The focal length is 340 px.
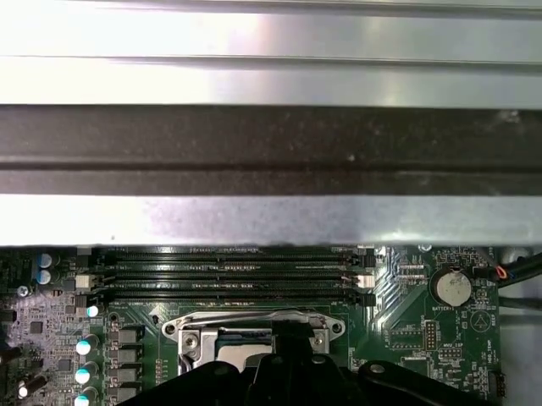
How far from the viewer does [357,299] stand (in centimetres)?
17.8

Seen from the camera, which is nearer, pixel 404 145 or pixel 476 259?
pixel 404 145

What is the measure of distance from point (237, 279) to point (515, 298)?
0.576 ft

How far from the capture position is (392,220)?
0.045 meters

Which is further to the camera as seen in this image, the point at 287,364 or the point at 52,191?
the point at 287,364

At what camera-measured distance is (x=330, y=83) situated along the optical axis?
218 millimetres

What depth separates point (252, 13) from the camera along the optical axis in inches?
8.49

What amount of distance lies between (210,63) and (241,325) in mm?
162

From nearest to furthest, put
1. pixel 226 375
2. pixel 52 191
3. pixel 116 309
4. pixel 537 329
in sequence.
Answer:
pixel 52 191 < pixel 226 375 < pixel 116 309 < pixel 537 329

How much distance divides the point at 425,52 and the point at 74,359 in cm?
28.5

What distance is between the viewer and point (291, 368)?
0.358ft

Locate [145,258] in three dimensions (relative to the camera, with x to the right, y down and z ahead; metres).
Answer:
(-0.071, 0.029, 0.187)

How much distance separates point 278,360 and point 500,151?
0.311 ft

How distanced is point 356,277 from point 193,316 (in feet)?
0.306

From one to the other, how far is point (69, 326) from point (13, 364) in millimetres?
36

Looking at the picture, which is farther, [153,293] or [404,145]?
[153,293]

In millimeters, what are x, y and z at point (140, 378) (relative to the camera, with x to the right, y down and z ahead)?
(-73, 96, 185)

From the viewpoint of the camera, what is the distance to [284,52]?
0.711 ft

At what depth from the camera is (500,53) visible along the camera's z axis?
8.58 inches

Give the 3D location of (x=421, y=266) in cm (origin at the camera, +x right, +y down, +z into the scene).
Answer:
(8.7, 3.4, 19.4)

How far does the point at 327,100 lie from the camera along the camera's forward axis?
21.8 cm

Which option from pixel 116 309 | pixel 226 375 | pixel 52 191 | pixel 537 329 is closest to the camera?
pixel 52 191

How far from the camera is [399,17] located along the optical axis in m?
0.220
